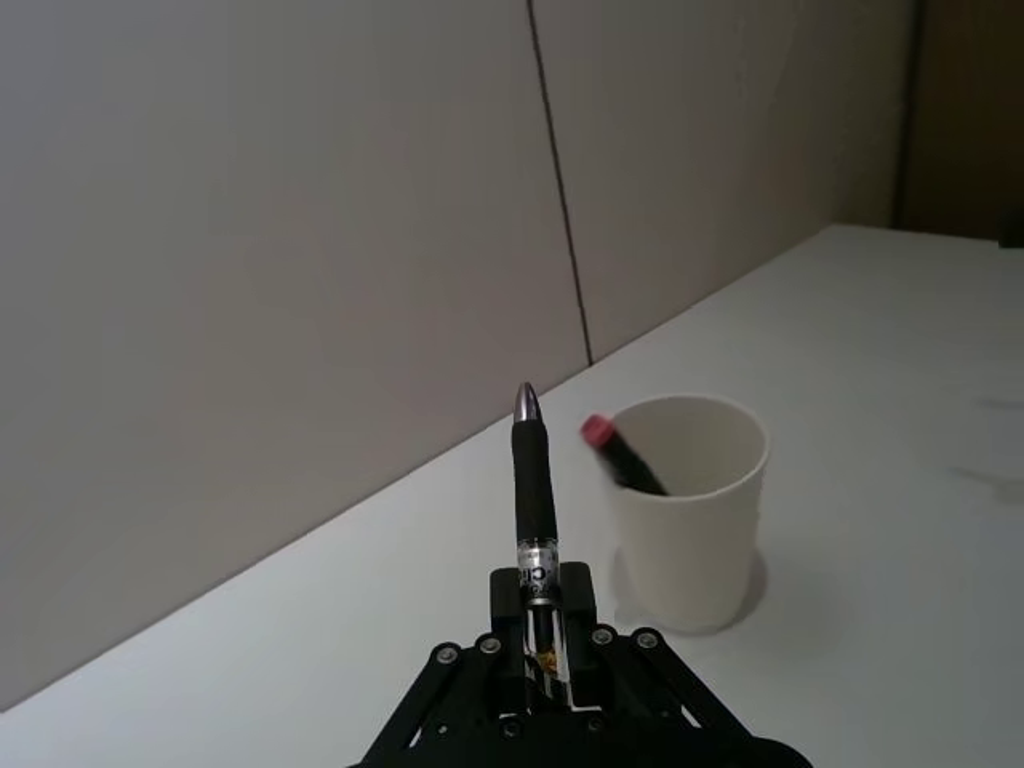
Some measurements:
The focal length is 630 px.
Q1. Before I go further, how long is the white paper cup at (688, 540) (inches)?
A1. 4.9 in

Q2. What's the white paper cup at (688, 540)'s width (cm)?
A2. 6.8 cm

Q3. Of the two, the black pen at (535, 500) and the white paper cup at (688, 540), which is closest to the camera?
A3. the black pen

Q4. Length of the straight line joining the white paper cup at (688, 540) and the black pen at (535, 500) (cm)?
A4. 14.0 cm

